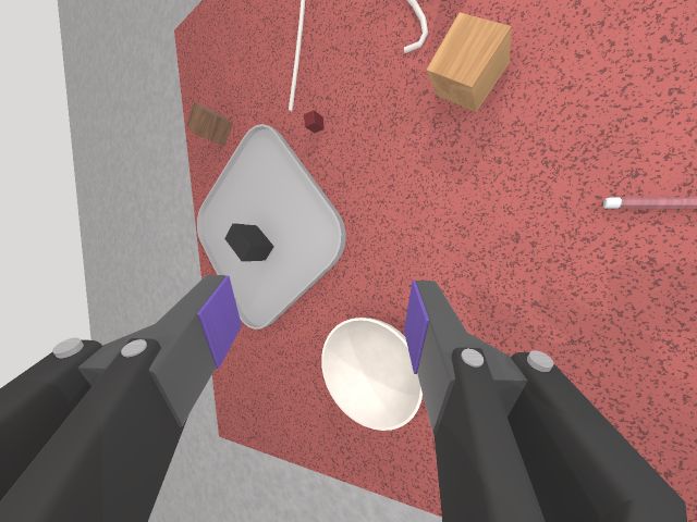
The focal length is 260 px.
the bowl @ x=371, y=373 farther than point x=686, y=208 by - 6 inches
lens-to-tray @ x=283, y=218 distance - 17 inches
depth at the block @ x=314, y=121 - 14 inches
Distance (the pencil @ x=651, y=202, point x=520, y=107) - 6 inches
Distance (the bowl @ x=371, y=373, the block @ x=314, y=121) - 14 inches
